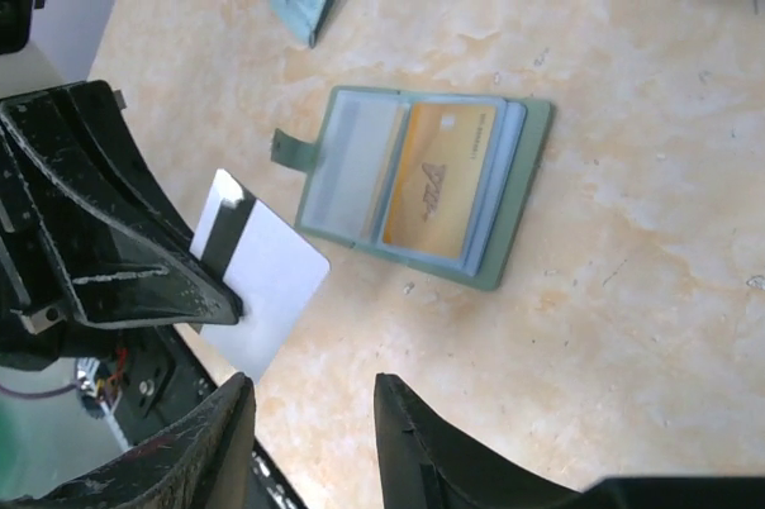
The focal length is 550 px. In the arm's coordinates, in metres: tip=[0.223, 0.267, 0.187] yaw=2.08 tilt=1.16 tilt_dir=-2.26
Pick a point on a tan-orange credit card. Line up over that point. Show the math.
Tan-orange credit card: at (447, 132)
Where the gripper would land: (535, 387)
Error right in the picture ~ -0.036 m
Error up in the picture ~ 0.144 m
Picture right, in the arm's axes = (cos(yaw), sin(yaw)) = (cos(2.08), sin(2.08)) = (-0.487, 0.873)
Picture up, in the arm's axes = (-sin(yaw), cos(yaw)) = (-0.873, -0.487)
Move = error right * picture right + error up * picture up = -0.036 * (-0.487, 0.873) + 0.144 * (-0.873, -0.487) = (-0.108, -0.102) m
Target = tip + move = (0.223, 0.267) + (-0.108, -0.102) = (0.115, 0.165) m
Distance to move = sqrt((-0.108)**2 + (-0.102)**2) = 0.149 m
Already lined up (within 0.02 m)? 0.149 >= 0.02, so no
